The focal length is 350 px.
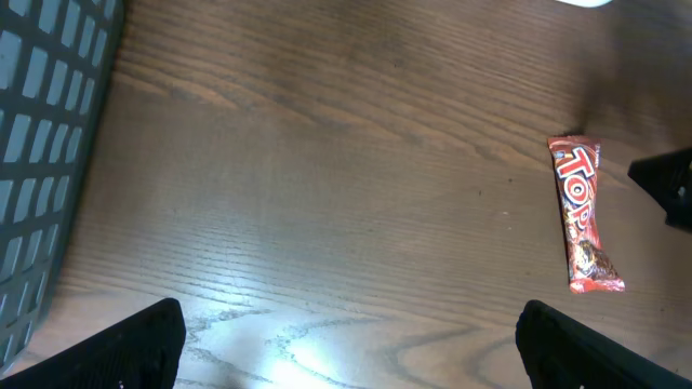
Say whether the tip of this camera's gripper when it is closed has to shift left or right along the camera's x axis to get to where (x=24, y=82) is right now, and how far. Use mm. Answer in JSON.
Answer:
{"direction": "left", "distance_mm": 175}

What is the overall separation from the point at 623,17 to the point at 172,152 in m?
0.508

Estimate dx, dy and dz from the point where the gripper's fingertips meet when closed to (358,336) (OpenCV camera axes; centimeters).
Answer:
(1.2, 11.0, 26.1)

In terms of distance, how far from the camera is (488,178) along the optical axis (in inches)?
14.76

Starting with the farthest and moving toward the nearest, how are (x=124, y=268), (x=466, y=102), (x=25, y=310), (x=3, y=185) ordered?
(x=466, y=102) > (x=124, y=268) > (x=25, y=310) > (x=3, y=185)

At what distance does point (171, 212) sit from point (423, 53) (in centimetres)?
28.6

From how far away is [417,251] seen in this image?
0.364m

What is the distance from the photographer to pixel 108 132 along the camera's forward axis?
0.987ft

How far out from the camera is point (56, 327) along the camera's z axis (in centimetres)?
30.1

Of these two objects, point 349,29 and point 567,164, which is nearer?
point 349,29

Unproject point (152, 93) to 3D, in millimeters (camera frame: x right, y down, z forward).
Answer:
(-171, -89, 306)

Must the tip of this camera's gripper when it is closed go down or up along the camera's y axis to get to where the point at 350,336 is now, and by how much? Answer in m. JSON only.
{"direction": "down", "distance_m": 0.109}

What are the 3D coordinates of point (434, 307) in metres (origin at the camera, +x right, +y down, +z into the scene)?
(0.091, 0.119, 0.371)

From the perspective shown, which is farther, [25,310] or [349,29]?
[349,29]

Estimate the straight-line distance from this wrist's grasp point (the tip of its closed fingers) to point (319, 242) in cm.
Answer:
24.9

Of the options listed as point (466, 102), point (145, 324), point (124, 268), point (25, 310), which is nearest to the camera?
point (145, 324)

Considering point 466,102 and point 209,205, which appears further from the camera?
point 466,102

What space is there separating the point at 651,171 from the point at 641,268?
0.634 ft

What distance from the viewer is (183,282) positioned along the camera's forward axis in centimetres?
32.0

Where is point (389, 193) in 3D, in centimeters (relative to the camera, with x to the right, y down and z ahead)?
(4.2, -0.1, 35.4)

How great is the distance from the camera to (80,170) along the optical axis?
0.956 ft

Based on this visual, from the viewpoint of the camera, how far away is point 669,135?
1.377 feet

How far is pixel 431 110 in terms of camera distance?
1.174 feet

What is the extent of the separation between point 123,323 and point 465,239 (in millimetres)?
345

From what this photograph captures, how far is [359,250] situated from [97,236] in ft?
0.773

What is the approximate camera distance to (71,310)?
0.303 metres

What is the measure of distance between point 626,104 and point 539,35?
13.9 centimetres
